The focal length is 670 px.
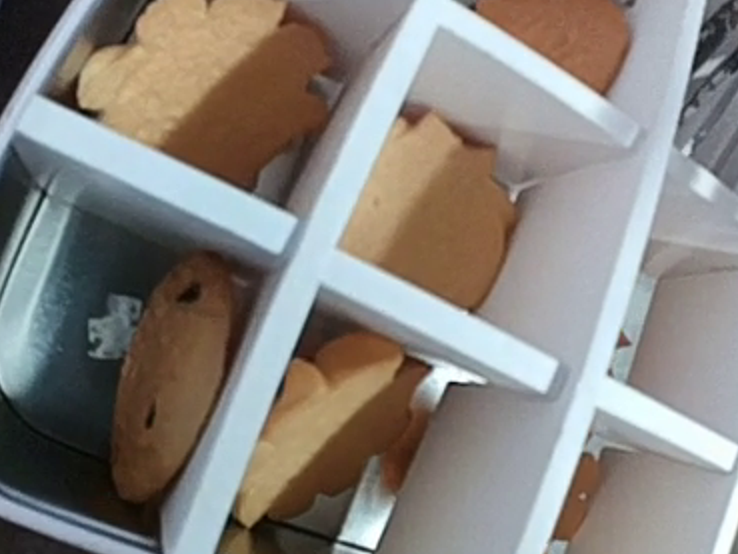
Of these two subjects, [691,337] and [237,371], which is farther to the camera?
[691,337]

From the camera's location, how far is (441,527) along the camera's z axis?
4.30 inches

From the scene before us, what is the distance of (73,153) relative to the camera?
0.262 ft

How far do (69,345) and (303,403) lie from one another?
5.3cm

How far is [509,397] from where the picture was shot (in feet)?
0.361

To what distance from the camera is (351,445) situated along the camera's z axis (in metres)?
0.123

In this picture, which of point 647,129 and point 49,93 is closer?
point 49,93

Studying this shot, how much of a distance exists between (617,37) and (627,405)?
0.075 meters

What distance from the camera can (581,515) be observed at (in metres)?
0.140

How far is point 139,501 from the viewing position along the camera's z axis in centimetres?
9.6

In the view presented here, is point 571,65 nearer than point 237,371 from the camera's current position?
No

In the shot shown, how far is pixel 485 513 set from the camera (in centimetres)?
10.1

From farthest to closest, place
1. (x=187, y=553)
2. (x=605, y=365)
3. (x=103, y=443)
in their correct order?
(x=103, y=443) > (x=605, y=365) > (x=187, y=553)

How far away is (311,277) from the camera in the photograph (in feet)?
0.287

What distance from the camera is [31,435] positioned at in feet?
0.377

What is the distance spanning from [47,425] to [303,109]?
7.8 cm

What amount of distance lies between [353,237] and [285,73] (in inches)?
1.29

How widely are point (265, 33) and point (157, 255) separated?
48 mm

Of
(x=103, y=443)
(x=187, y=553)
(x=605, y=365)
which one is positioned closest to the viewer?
(x=187, y=553)

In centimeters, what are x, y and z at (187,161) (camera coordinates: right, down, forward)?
(-3.3, -2.1, 11.8)

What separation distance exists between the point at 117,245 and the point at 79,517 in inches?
2.46

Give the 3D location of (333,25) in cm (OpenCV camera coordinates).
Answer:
(-0.7, -4.3, 11.0)

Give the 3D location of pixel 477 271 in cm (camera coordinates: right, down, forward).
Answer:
(2.2, -0.1, 13.4)
